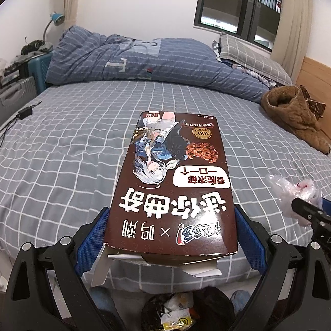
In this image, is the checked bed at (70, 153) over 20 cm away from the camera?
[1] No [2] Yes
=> [2] Yes
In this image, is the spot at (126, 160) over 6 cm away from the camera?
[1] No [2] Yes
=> [2] Yes
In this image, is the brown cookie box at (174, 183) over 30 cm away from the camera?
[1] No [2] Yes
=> [1] No
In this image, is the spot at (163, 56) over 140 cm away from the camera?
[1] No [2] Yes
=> [1] No
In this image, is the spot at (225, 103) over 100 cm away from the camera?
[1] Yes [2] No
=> [2] No
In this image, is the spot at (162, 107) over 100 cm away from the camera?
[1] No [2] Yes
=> [1] No
